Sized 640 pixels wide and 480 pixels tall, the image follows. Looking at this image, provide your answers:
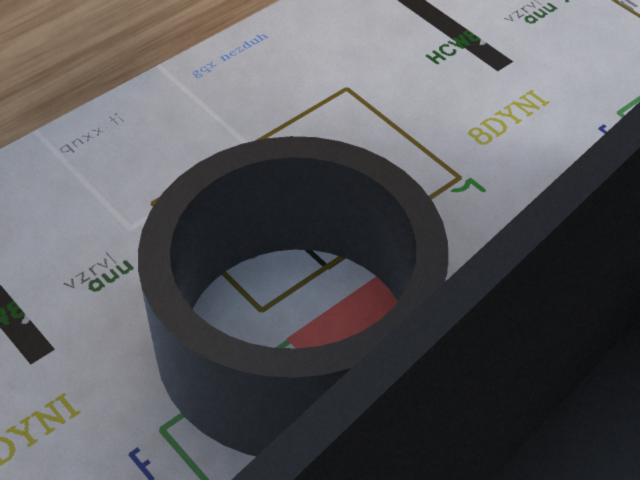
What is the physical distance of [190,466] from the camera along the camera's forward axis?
14.05 inches

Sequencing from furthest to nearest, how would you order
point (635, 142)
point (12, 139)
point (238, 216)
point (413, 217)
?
1. point (12, 139)
2. point (238, 216)
3. point (413, 217)
4. point (635, 142)

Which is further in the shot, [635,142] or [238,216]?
[238,216]

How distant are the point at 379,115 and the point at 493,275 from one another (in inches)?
8.38

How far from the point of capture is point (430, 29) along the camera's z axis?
491 mm

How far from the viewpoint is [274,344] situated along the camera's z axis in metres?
0.39

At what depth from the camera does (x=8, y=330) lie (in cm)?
39.1

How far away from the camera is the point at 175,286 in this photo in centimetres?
34.2

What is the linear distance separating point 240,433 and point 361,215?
3.39 inches

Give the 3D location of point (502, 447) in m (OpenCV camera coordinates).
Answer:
(0.054, 0.062, 0.338)

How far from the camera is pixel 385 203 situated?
1.220ft

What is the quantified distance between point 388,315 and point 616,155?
0.09 metres

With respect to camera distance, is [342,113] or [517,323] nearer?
[517,323]

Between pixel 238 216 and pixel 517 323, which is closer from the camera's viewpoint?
pixel 517 323

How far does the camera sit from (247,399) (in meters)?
0.33

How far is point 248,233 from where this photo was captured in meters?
0.40

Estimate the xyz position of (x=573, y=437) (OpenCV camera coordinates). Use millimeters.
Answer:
(80, 62, 360)

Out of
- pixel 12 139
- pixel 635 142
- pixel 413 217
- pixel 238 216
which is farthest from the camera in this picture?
pixel 12 139

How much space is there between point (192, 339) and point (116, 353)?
0.06 meters

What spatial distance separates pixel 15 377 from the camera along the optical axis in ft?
1.24

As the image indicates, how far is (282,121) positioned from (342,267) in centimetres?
7.8

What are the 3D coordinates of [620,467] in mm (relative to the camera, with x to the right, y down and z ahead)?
(93, 70, 353)
